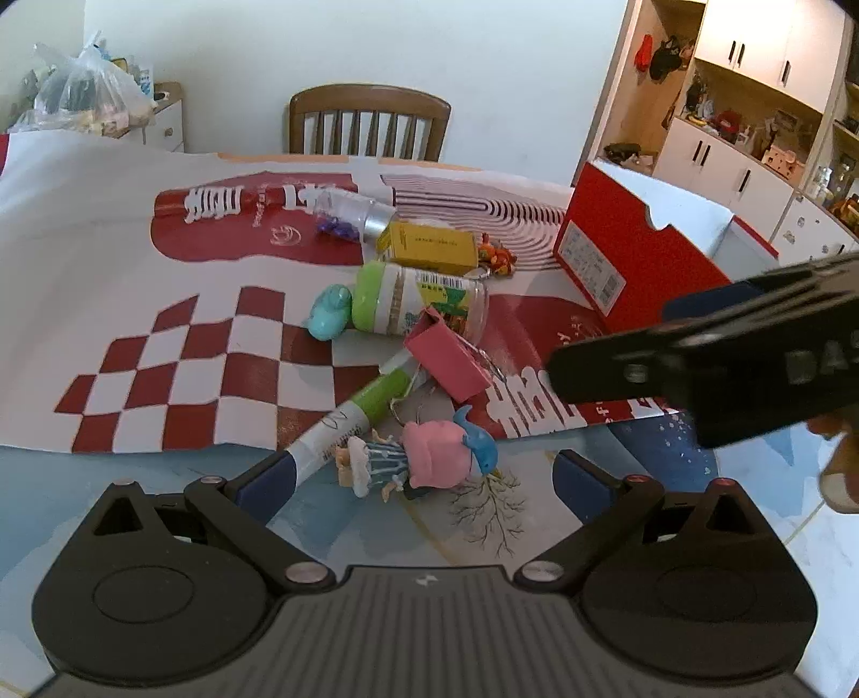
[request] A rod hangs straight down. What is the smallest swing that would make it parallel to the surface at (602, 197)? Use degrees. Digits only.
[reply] 1
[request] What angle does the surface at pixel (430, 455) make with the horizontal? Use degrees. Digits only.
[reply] 17
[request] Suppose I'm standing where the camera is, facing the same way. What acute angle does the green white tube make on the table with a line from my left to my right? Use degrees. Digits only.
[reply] 51
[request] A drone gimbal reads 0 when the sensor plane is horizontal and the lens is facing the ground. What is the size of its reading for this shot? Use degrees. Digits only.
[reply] 47
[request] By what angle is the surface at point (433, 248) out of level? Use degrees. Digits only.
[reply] 35
